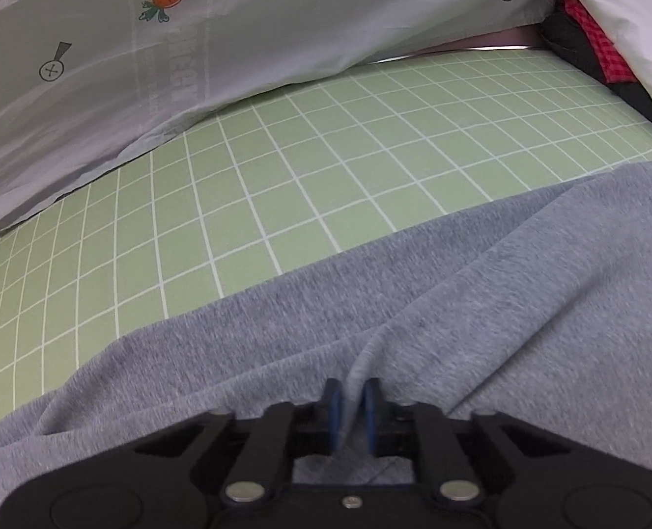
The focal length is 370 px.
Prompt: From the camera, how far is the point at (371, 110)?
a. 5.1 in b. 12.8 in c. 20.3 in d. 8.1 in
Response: b.

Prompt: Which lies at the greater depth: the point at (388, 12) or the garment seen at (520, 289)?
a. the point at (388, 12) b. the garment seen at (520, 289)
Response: a.

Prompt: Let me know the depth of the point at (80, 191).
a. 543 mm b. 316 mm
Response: b.

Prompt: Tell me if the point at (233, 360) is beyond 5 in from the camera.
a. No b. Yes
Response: b.

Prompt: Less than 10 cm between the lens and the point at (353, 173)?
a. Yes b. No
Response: b.

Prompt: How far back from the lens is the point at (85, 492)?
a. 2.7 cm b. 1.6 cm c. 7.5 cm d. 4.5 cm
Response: d.

